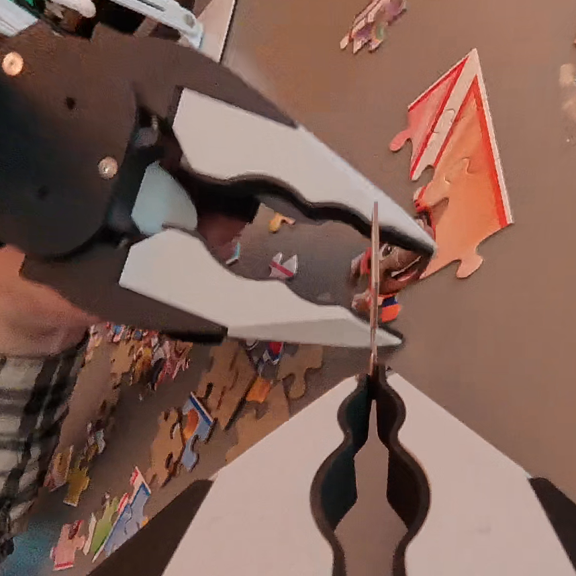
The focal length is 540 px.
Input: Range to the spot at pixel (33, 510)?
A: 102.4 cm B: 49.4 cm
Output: B
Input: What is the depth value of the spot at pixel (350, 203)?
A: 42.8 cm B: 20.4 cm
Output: B
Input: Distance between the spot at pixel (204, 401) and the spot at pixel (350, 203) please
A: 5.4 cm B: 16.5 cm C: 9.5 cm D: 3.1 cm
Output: B
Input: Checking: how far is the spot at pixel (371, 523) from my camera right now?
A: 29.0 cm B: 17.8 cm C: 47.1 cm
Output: B
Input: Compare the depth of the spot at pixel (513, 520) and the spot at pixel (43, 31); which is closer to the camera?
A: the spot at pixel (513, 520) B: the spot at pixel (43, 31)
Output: A
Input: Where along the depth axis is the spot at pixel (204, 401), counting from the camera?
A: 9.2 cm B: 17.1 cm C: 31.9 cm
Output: C
